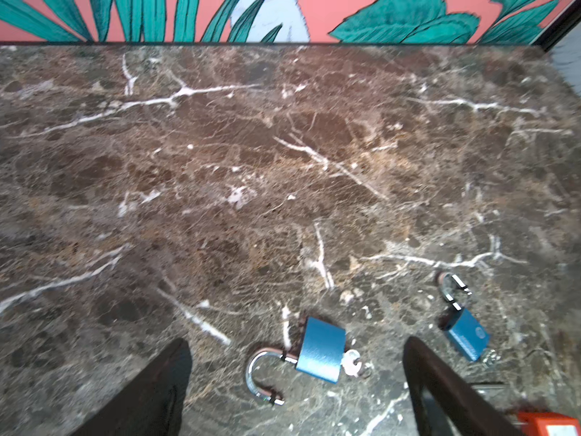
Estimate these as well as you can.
The remaining forward travel before the fingers are even with the blue padlock seen at [464, 330] is 11.1 cm.
The blue padlock seen at [464, 330] is positioned to the gripper's right.
